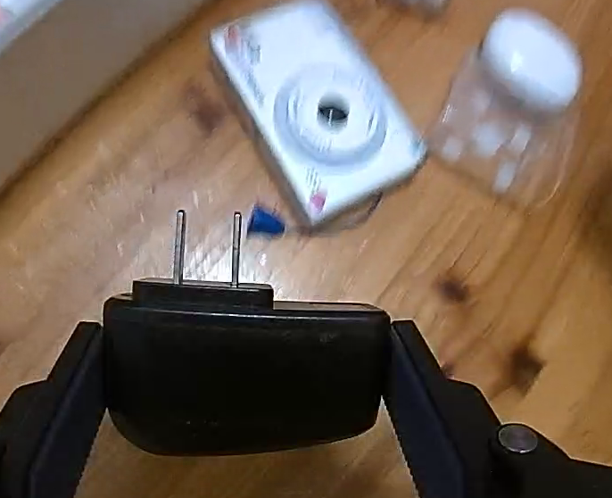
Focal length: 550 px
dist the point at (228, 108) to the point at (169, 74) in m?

0.030 m

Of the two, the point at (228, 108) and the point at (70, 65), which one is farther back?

the point at (228, 108)

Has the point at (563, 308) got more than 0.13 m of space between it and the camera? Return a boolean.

true

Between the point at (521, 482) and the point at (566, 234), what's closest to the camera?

the point at (521, 482)

